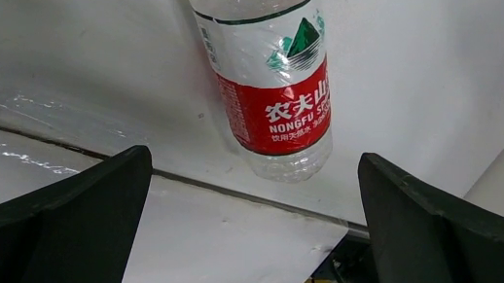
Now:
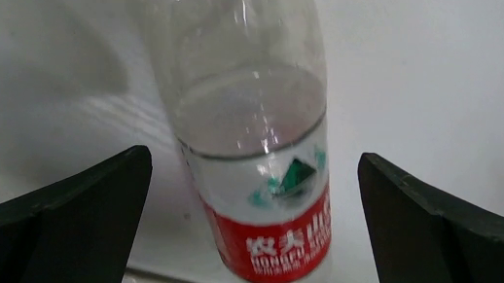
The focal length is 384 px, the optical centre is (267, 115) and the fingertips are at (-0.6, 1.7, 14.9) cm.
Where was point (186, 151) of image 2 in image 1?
[209, 25]
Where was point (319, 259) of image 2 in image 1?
[324, 127]
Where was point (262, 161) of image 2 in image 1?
[276, 23]
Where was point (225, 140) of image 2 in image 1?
[243, 7]
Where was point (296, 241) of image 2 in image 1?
[307, 105]
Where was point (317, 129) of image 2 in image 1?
out of view
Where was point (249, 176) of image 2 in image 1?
[266, 38]
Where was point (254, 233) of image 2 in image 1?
[272, 99]
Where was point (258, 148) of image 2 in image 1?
[272, 11]
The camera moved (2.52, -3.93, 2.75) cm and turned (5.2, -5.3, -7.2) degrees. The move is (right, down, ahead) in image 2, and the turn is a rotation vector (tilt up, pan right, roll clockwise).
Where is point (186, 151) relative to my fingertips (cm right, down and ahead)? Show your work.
In image 1: (209, 25)
Lens distortion: small
Without the rotation = (209, 25) rotated by (-5.2, 5.3, 7.2) degrees = (255, 57)
Shift in y = 57 - 151 = -94 px
Pixels from centre = 57 - 115 = -58 px
Depth = (focal length * move down - pixels from centre * move ahead) / shift = (384 * (-3.93) - (-58) * 2.75) / (-94) = (-1509.12 - (-159.5)) / (-94) = -1349.62 / (-94) = 14.4 cm
Right of the camera = (x - centre x) * depth / focal length = (186 - 267) * 14.4 / 384 = -3.0 cm
Down from the camera = (y - centre y) * depth / focal length = (151 - 115) * 14.4 / 384 = 1.3 cm
From the fingertips = (right, down, depth) - fingertips = (-3.0, 1.3, 14.4) - (-0.6, 1.7, 14.9) = (-2.4, -0.4, -0.5) cm
Between the fingers? maybe
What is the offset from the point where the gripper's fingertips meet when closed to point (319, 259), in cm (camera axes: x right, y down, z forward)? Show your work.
In image 1: (324, 127)
Lens distortion: small
Without the rotation = (324, 127) rotated by (-5.2, 5.3, 7.2) degrees = (357, 172)
Shift in y = 172 - 259 = -87 px
Pixels from centre = 172 - 115 = 57 px
Depth = (focal length * move down - pixels from centre * move ahead) / shift = (384 * (-3.93) - 57 * 2.75) / (-87) = (-1509.12 - 156.75) / (-87) = -1665.87 / (-87) = 19.1 cm
Right of the camera = (x - centre x) * depth / focal length = (319 - 267) * 19.1 / 384 = 2.6 cm
Down from the camera = (y - centre y) * depth / focal length = (259 - 115) * 19.1 / 384 = 7.2 cm
From the fingertips = (right, down, depth) - fingertips = (2.6, 7.2, 19.1) - (-0.6, 1.7, 14.9) = (3.2, 5.5, 4.2) cm
Between the fingers? no
